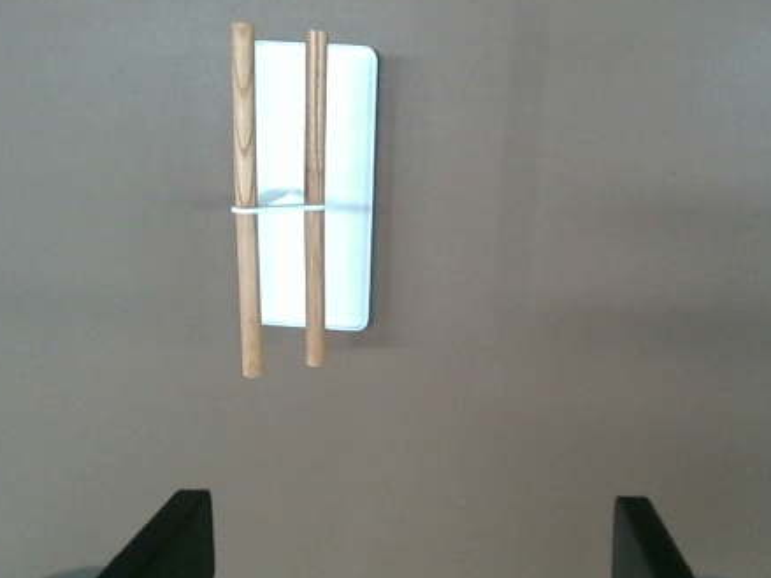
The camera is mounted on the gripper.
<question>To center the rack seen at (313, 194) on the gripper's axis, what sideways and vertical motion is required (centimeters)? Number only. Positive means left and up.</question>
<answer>[+9.2, +9.3]</answer>
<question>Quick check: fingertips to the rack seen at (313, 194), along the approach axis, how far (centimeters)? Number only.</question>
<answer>32.7</answer>
